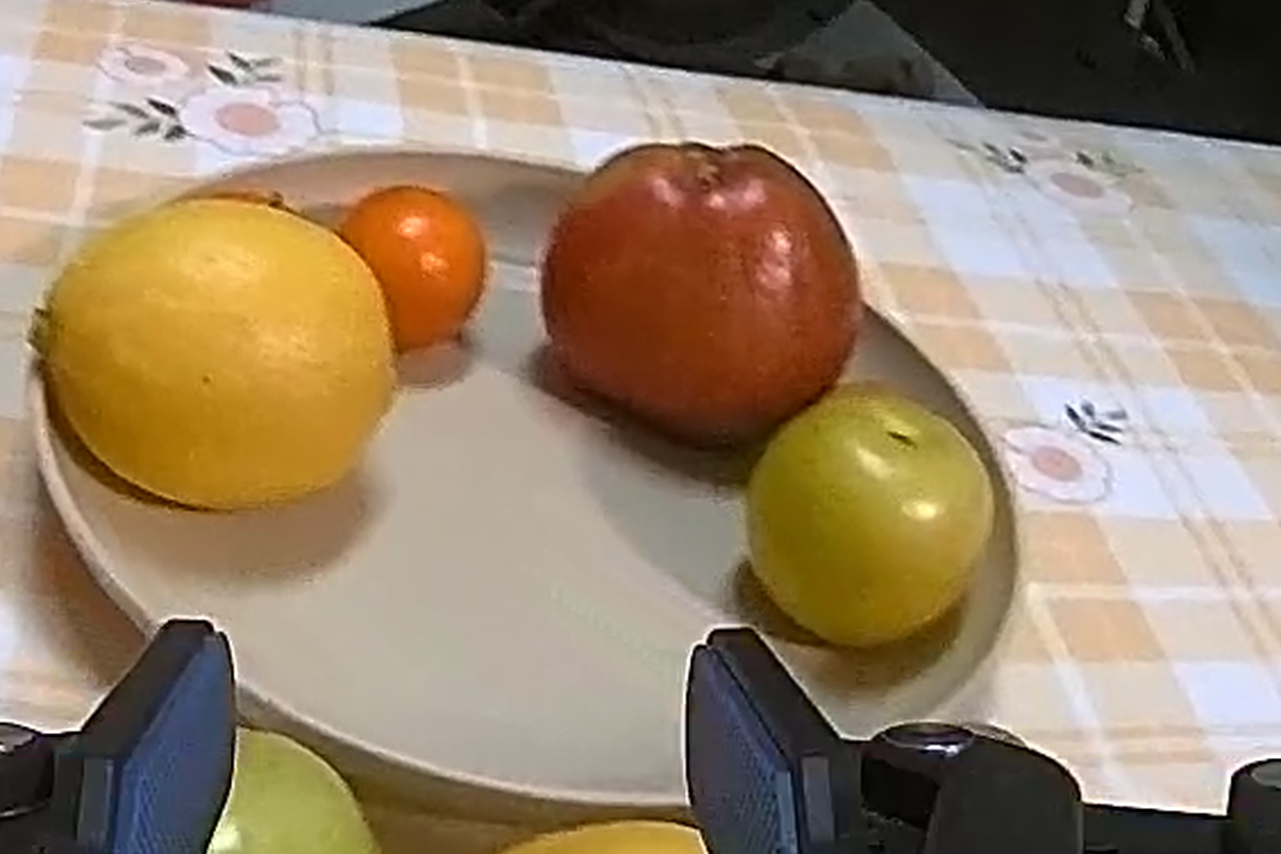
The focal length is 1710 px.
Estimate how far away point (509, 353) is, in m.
0.378
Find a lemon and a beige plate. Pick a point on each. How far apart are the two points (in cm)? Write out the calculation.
Lemon: pixel (214, 348), depth ~ 29.3 cm
Beige plate: pixel (480, 625), depth ~ 30.7 cm
Gap in the image plane ~ 6.9 cm
Depth gap = 30.7 - 29.3 = 1.4 cm
Distance = sqrt(gap in the image plane**2 + depth gap**2) = sqrt(6.9**2 + 1.4**2) = 7.0 cm
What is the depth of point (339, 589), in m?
0.308
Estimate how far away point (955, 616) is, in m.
0.310
